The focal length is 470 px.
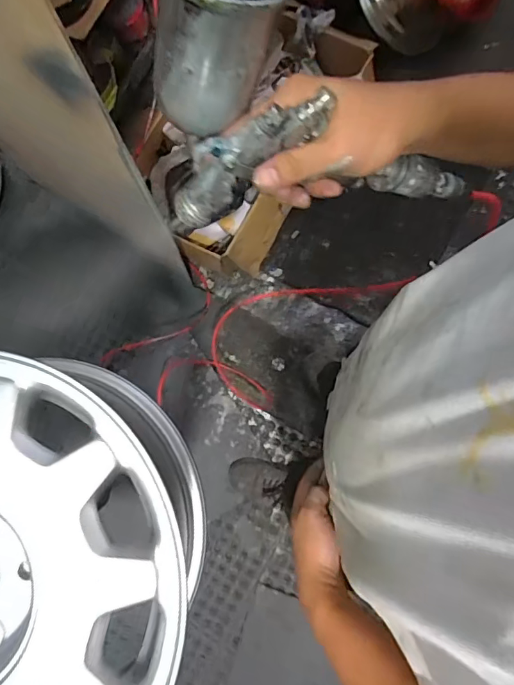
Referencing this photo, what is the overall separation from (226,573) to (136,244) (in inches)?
38.65

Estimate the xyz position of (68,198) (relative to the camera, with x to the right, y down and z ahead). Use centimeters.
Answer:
(-55.7, -42.4, 129.4)

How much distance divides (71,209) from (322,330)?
2.702 feet

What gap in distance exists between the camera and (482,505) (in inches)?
9.80

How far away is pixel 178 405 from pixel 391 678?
1015 millimetres

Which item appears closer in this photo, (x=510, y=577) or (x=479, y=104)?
(x=510, y=577)

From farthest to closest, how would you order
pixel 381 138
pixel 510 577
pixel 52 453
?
1. pixel 52 453
2. pixel 381 138
3. pixel 510 577

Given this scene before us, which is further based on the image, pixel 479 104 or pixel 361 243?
pixel 361 243

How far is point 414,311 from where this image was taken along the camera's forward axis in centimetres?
38.3

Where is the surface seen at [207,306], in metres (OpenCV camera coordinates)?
(-0.155, -0.113, 1.380)

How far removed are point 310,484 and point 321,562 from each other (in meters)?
0.10

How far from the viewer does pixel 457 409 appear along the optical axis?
0.29 metres

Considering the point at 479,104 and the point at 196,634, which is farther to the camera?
the point at 196,634

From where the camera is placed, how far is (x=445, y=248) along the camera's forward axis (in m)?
1.44

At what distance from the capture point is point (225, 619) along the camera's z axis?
1.35 meters

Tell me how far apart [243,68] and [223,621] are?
1419 mm

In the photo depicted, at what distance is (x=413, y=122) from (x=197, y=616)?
4.546ft

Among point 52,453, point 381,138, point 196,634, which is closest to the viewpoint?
point 381,138

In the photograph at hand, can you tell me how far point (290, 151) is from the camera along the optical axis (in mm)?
318

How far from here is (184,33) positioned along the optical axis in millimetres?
258

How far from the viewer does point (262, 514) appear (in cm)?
137.8

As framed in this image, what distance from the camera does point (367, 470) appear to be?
35.8 cm

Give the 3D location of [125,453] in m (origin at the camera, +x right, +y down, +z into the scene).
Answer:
(-0.123, 0.101, 0.430)
